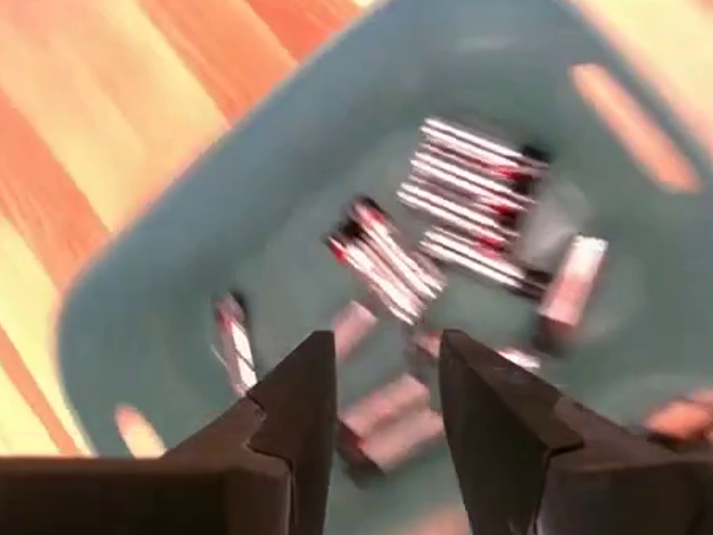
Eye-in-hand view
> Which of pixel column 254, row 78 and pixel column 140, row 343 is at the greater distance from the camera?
Pixel column 254, row 78.
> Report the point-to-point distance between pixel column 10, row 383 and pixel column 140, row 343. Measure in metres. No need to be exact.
0.15m.
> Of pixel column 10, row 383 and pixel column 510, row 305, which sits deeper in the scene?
Pixel column 10, row 383.
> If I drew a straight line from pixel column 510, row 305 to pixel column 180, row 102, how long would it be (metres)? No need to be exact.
0.19m.
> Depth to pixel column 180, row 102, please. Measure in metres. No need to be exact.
0.26m.
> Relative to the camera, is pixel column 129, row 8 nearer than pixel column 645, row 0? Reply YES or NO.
NO.
